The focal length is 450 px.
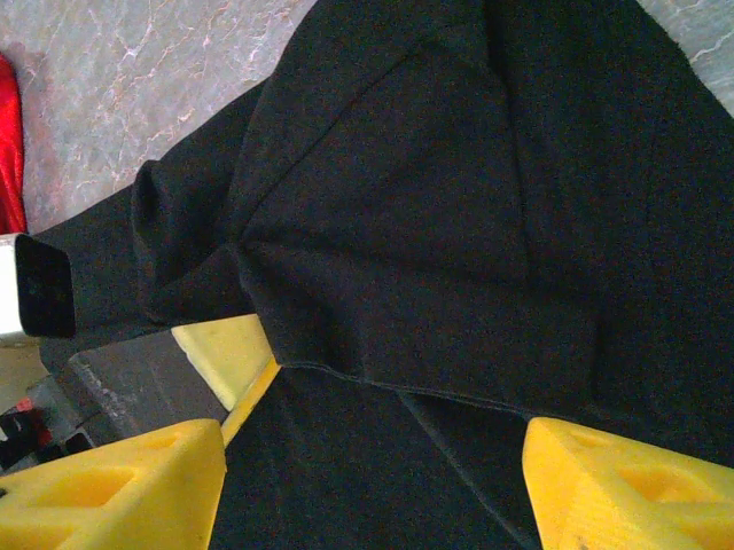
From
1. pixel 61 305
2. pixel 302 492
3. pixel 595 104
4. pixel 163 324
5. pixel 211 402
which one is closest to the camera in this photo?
pixel 595 104

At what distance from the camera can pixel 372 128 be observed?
169 mm

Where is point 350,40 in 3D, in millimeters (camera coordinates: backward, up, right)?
(-163, 84, -8)

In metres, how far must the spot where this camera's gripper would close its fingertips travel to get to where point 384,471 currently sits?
0.12

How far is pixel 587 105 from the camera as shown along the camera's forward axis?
13.7cm

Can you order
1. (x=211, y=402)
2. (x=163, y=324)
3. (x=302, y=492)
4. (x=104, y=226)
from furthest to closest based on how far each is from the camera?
1. (x=104, y=226)
2. (x=163, y=324)
3. (x=302, y=492)
4. (x=211, y=402)

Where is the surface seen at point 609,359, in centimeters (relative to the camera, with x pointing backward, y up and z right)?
(-14.3, -2.8, 7.6)

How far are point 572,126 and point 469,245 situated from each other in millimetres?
51

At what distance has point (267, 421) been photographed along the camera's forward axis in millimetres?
230

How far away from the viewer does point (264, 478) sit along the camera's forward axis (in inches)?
9.30

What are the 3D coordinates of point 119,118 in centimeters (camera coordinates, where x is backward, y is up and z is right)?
(-29.4, 10.1, -16.7)

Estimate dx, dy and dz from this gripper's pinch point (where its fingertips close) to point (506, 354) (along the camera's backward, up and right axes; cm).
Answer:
(-5.2, 0.8, 4.3)

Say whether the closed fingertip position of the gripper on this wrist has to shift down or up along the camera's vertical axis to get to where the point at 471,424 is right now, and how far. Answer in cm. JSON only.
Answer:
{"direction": "down", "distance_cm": 2.3}

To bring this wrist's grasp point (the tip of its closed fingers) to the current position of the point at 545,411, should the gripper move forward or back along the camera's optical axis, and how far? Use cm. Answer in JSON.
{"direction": "forward", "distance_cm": 4.7}

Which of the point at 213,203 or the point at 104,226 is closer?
the point at 213,203

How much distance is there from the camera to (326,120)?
176 mm

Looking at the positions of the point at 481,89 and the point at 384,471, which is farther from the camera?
the point at 384,471

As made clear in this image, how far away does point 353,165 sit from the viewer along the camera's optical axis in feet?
0.58

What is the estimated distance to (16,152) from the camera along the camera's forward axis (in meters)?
0.38

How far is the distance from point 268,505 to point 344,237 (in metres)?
0.15

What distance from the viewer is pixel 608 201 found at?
0.14 meters

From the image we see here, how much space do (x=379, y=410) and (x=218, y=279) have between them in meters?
0.10

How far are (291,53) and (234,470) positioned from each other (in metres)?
0.21

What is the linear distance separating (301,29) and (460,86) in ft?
0.23

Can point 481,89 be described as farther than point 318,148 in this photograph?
No

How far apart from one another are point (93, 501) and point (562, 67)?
0.530ft

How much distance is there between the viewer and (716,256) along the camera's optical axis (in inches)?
4.98
